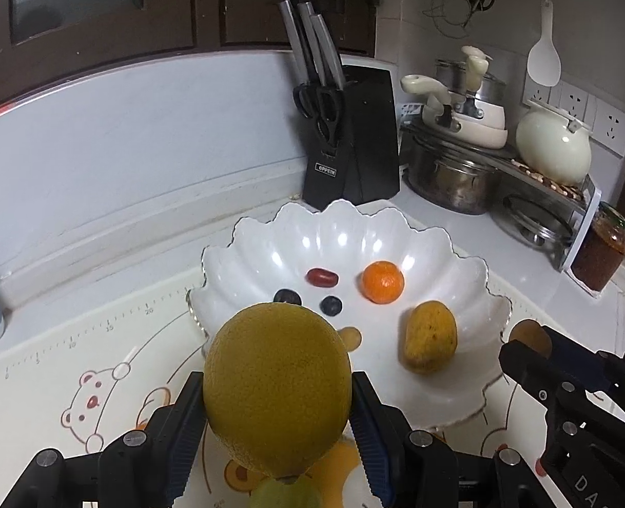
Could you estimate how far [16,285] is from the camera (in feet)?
0.907

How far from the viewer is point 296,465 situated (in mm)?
81

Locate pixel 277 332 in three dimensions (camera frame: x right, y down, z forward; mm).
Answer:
(-11, 24, 95)

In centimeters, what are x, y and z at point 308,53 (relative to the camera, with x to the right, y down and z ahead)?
(0.3, -27.2, 36.5)

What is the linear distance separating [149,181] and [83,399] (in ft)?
0.944

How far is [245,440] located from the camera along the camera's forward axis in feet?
0.263

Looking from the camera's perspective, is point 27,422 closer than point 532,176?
Yes

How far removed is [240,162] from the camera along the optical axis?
464mm

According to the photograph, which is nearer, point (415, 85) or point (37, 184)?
point (37, 184)

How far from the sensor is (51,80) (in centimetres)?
25.9

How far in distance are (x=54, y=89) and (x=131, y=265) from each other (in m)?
0.259

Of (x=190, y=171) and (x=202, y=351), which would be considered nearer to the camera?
(x=202, y=351)

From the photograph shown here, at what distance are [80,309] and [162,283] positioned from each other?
0.109 m

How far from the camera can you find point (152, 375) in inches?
9.48

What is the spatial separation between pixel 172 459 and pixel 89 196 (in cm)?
38.5

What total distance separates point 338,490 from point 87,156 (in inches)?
17.06

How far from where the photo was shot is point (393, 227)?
364mm

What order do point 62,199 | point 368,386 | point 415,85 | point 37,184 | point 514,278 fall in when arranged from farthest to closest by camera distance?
point 514,278 → point 415,85 → point 62,199 → point 37,184 → point 368,386

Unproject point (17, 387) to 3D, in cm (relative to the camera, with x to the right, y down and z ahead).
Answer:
(-30.3, 12.7, 19.5)

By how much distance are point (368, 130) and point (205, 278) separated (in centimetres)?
31.6

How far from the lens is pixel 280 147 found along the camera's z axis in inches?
19.60

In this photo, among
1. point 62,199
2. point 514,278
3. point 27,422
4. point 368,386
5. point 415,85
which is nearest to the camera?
point 368,386

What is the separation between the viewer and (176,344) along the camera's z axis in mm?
272
